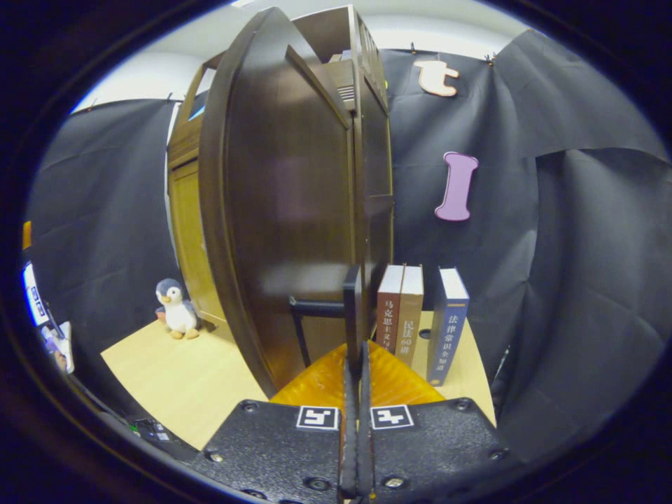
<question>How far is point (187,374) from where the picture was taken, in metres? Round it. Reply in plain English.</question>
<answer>Point (187,374) has a depth from the camera of 0.42 metres.</answer>
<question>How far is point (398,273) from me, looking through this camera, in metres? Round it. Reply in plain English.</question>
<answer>The camera sees point (398,273) at a depth of 0.45 metres.</answer>
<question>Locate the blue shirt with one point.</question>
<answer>I can't answer that: there isn't a blue shirt in the photo.</answer>
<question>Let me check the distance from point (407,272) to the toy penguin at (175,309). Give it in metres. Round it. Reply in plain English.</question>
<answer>The Euclidean distance from point (407,272) to the toy penguin at (175,309) measures 0.73 metres.</answer>
